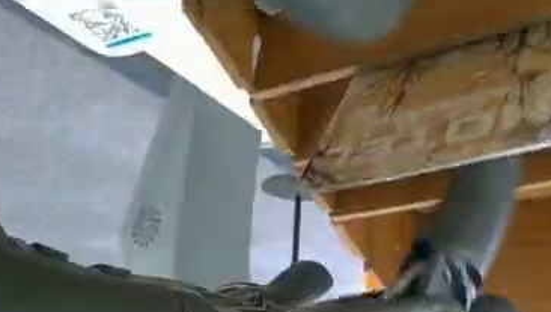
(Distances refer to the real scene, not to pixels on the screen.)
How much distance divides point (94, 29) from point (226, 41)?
93mm

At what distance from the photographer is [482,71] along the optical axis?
5.28 inches

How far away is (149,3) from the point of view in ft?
0.757

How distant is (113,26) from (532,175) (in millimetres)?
155

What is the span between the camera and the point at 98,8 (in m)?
0.235

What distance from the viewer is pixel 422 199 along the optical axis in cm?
18.9

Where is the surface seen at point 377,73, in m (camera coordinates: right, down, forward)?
(0.025, -0.020, 0.159)

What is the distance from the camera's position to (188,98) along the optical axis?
140.4 cm

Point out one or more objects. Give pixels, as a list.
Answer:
- card (444, 104)

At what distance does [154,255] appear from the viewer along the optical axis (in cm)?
132.5

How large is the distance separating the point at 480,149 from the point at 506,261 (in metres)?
0.147

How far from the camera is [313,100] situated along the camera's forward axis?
0.193 meters

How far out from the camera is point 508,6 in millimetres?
141

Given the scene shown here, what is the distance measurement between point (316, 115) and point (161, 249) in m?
1.161

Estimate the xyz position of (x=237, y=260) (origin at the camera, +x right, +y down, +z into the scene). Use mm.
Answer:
(-75, 217, 1390)
